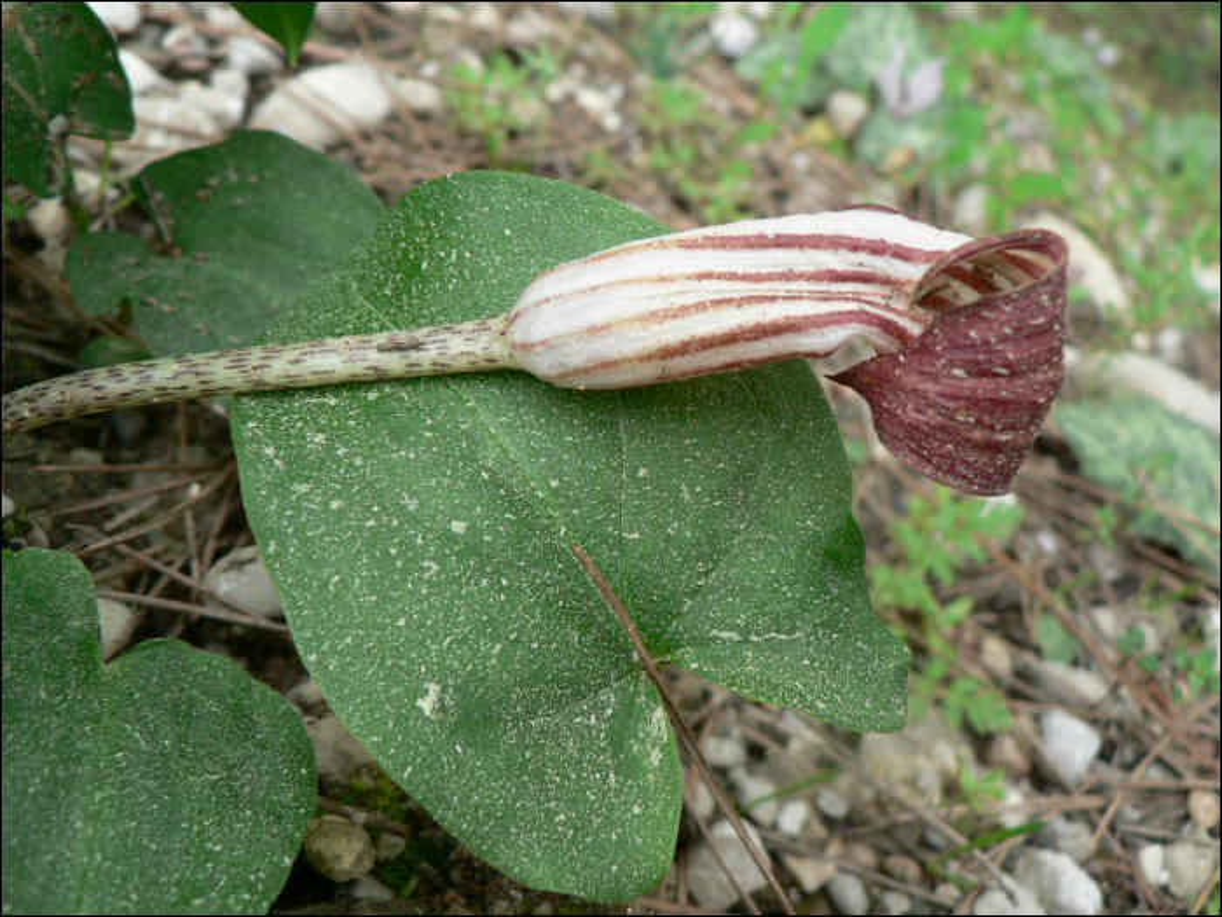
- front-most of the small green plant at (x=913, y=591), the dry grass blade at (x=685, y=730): the dry grass blade
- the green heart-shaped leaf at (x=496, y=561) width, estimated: 6.9 centimetres
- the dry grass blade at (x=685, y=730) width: 0.1 centimetres
